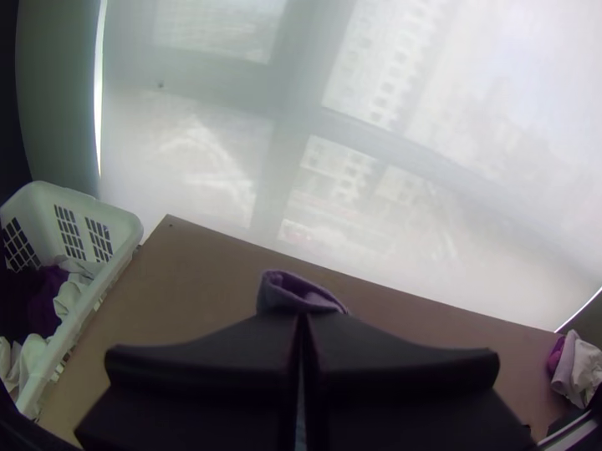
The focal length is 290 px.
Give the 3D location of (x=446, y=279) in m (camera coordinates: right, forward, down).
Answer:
(0.449, 0.796, 0.164)

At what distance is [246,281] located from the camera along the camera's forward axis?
1.526 feet

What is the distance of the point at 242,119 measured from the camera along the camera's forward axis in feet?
2.034

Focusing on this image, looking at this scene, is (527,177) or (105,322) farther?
(527,177)

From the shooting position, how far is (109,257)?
527 millimetres

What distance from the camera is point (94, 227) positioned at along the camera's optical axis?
49.4 centimetres

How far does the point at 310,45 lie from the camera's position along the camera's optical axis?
505 mm

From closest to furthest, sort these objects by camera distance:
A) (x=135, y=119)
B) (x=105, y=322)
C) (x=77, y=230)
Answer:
(x=105, y=322) < (x=77, y=230) < (x=135, y=119)

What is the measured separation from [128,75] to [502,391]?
112.0 cm

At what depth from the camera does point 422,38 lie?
17.72 inches

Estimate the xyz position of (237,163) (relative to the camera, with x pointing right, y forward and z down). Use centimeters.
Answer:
(-15.8, 69.0, -15.4)

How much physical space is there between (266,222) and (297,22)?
51.5 centimetres

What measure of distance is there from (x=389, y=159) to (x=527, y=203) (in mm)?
420

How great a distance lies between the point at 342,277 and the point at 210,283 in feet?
0.791

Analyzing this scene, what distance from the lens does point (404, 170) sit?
634mm

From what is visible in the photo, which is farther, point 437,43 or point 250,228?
point 250,228

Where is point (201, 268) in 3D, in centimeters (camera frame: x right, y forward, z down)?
(-16.5, 45.8, 7.1)

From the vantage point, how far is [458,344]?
1.546 feet

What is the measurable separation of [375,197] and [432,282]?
354 mm

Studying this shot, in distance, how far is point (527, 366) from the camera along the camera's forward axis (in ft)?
1.500

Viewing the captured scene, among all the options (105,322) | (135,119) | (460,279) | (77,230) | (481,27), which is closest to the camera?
(105,322)

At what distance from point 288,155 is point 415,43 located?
0.384 meters

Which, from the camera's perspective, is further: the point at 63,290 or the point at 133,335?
the point at 63,290
